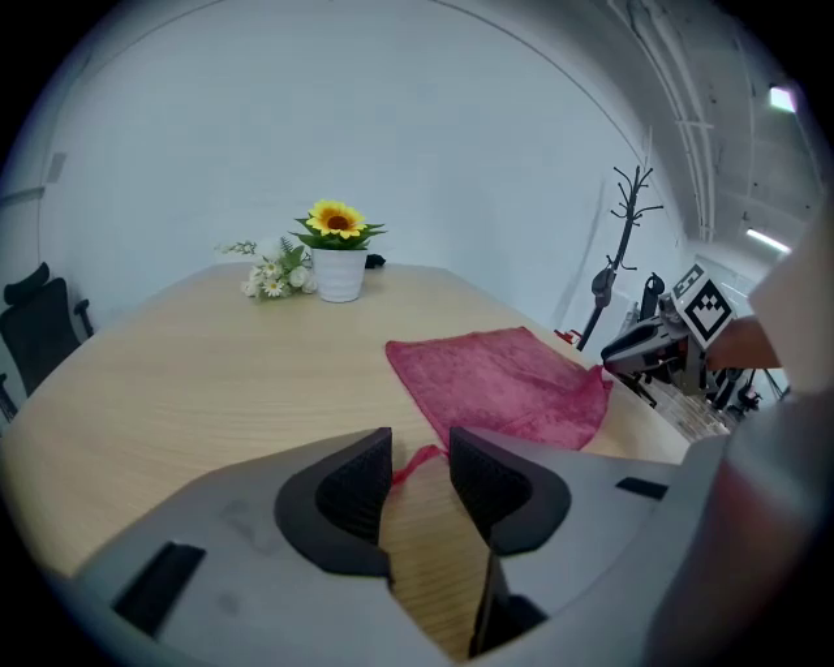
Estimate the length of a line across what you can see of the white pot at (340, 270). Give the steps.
True size ≈ 8.5 cm
Edges: (316, 275), (363, 276)
Apparent size = √((363 − 316)² + (276 − 275)²) = 47 px
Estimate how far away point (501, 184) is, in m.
0.761
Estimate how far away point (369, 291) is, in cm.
43.9
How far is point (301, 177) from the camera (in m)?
0.544
